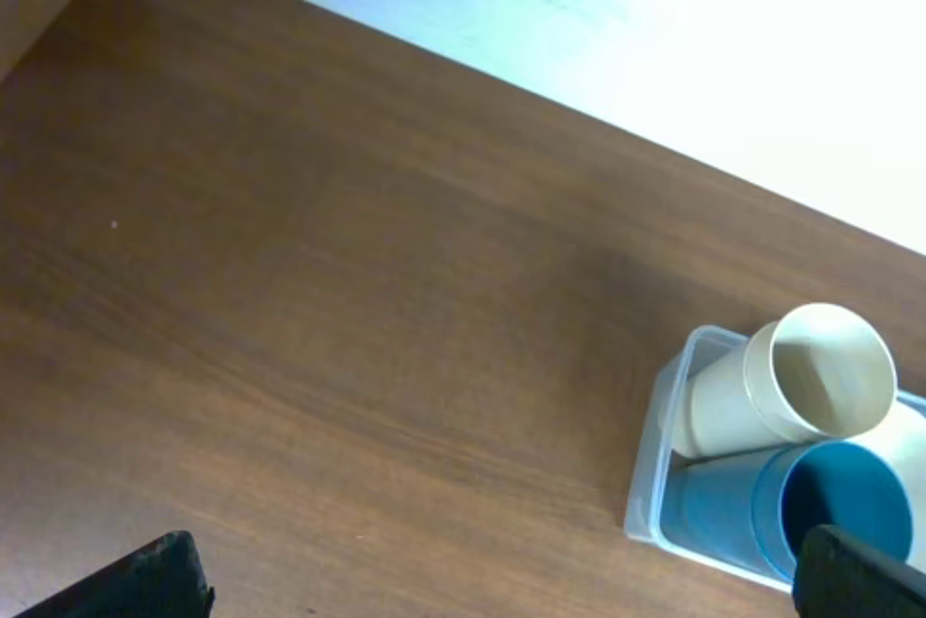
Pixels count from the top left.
(1) Is the blue cup located at (748, 501) rightward of where the gripper currently is?
(a) No
(b) Yes
Solution: b
(2) By how much should the gripper move forward to bring its tips level with the blue cup located at (748, 501)?
(a) 15.9 cm
(b) 10.7 cm
(c) 7.2 cm
(d) 23.6 cm
Solution: d
